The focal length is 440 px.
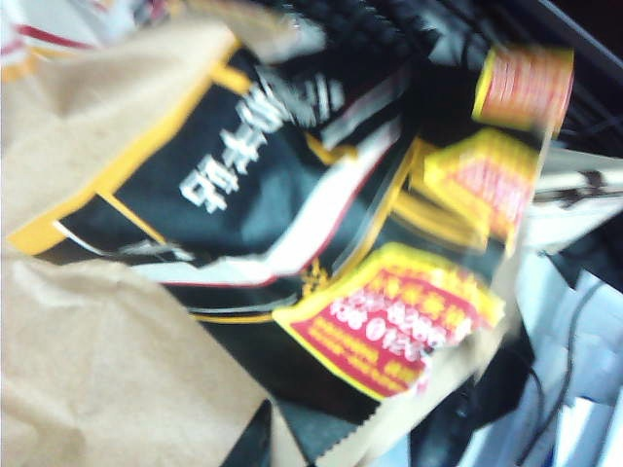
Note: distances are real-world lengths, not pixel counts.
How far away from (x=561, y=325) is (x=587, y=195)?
0.632 feet

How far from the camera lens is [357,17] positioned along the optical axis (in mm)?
400

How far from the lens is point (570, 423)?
380 millimetres

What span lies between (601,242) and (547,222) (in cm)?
16.7

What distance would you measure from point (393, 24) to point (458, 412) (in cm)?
36.4

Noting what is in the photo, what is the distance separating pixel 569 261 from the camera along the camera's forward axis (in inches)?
19.95

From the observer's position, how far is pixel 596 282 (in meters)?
0.50

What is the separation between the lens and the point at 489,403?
45.6 cm

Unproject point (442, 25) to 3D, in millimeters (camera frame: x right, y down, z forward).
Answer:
(123, -203, 437)

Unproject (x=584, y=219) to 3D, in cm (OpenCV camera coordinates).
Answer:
(24.3, -1.2, 40.5)

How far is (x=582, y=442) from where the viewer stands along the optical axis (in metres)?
0.37

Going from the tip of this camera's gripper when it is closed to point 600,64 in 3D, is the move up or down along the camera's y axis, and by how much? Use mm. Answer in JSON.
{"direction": "up", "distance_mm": 180}

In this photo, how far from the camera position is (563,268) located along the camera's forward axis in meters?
0.51

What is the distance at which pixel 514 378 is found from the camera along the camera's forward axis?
1.552ft

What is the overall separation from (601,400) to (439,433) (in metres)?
0.15

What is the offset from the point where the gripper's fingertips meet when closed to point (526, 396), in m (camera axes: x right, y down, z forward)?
(0.224, 0.132, 0.362)

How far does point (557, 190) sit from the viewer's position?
331 mm

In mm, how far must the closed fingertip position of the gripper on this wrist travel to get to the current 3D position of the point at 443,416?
361

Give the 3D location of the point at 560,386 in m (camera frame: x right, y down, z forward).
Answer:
(0.239, 0.152, 0.437)

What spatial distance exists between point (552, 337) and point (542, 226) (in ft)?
0.49

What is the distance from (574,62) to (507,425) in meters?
0.35
